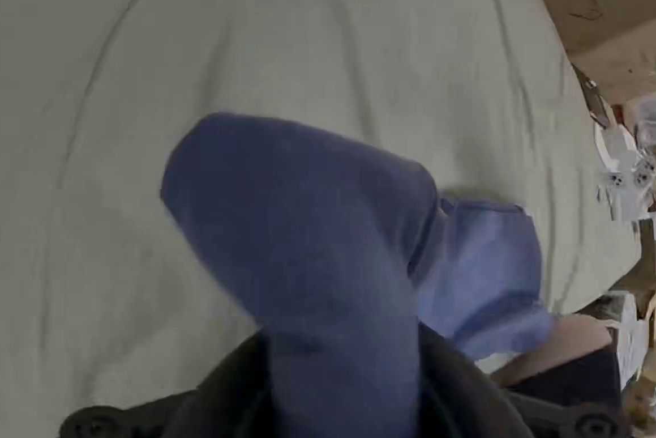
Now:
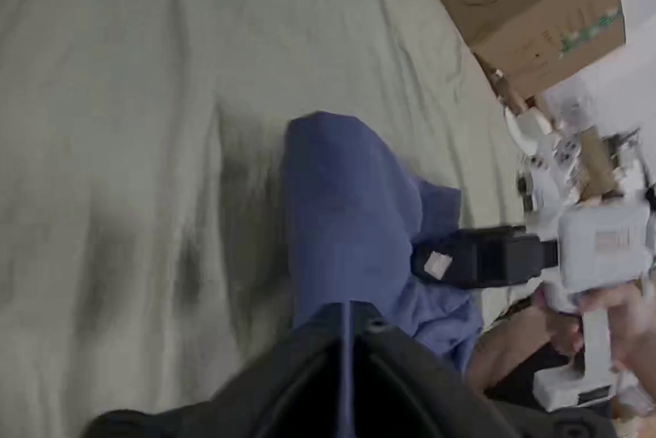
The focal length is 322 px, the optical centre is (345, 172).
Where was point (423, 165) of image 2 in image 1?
[521, 196]
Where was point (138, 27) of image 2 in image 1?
[323, 89]
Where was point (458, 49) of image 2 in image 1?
[561, 67]
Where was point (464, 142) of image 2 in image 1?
[556, 169]
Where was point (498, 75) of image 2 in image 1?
[592, 84]
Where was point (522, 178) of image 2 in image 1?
[599, 198]
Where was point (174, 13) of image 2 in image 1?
[347, 72]
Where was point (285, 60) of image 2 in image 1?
[431, 111]
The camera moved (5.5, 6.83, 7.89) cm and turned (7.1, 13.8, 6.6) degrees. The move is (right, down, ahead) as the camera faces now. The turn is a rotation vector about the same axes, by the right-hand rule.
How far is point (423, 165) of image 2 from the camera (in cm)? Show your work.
Match in image 1: (521, 196)
Lens distortion: too large to triangulate
Depth ≈ 34.8 cm
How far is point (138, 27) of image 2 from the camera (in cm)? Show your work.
Match in image 1: (323, 89)
Lens distortion: too large to triangulate
Depth ≈ 17.7 cm
